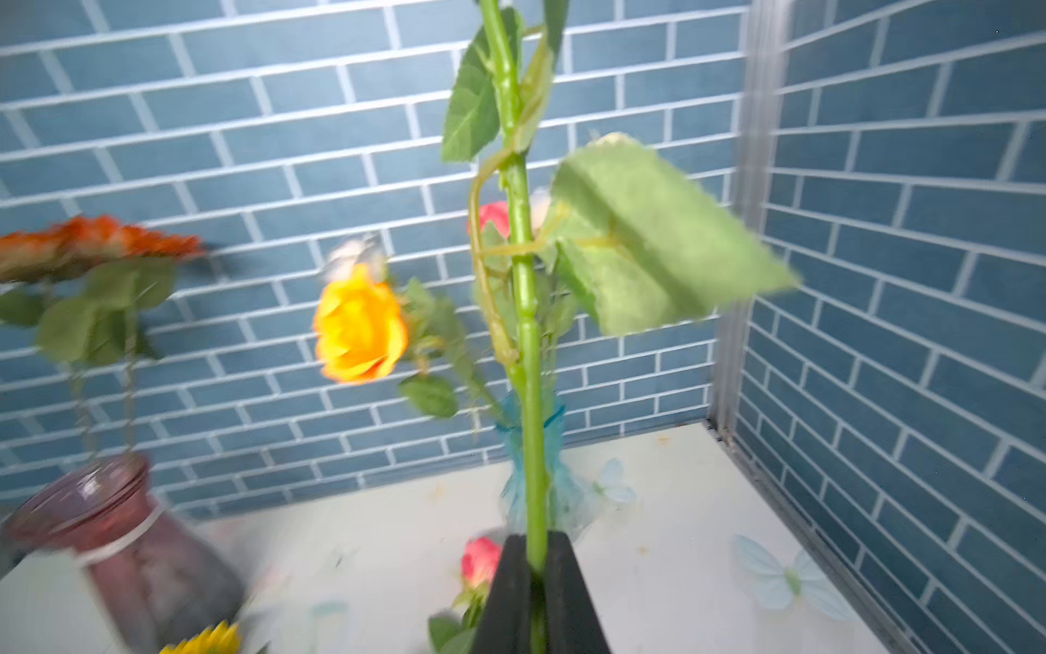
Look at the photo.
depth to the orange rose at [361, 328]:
25.4 centimetres
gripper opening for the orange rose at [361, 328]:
6.2 centimetres
